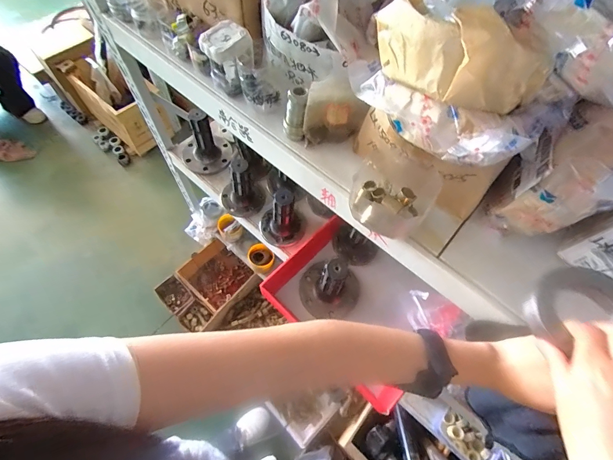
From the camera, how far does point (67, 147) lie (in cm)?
164.1

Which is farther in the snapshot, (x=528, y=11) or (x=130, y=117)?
(x=130, y=117)

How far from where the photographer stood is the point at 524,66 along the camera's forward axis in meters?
0.255

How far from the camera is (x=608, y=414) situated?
22.4cm

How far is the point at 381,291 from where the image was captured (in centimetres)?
73.8

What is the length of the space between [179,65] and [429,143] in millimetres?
434

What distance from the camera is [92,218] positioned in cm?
167.1

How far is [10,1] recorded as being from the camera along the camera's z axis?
1.947 metres

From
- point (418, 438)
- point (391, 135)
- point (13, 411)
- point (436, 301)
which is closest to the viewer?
point (13, 411)

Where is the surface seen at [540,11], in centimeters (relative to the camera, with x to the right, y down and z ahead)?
(21.3, -19.9, 29.8)

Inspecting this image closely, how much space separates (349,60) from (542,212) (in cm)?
26.5

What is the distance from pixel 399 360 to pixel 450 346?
0.082 metres

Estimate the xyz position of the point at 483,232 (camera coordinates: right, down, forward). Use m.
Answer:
(0.225, 0.003, 0.417)

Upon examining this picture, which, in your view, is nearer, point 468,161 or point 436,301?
point 468,161

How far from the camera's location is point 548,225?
346 mm

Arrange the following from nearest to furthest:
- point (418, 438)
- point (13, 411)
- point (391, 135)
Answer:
point (13, 411) < point (391, 135) < point (418, 438)

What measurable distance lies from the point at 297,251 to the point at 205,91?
0.371 metres

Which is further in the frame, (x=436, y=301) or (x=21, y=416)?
(x=436, y=301)

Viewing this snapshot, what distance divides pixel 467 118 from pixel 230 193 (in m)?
0.643

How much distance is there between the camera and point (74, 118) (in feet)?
5.845

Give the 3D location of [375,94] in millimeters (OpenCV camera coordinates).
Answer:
(75, -146, 353)

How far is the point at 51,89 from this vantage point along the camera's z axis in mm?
1672

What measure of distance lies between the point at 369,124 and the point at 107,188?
1.657 m
